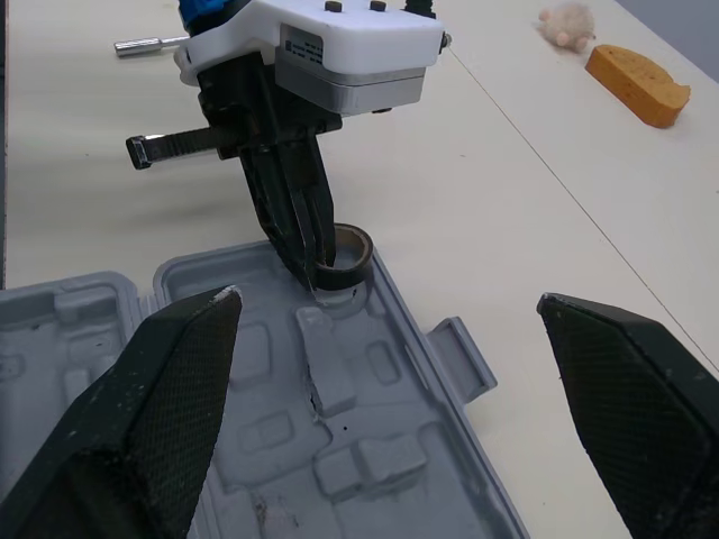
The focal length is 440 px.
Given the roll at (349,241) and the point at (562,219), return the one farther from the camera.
the point at (562,219)
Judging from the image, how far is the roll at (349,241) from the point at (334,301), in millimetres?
34 millimetres
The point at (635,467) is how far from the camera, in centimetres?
6.9 centimetres
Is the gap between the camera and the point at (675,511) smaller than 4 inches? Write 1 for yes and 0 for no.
1
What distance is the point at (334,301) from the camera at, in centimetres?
23.9 centimetres
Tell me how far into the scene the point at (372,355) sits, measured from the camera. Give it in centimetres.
22.8 centimetres
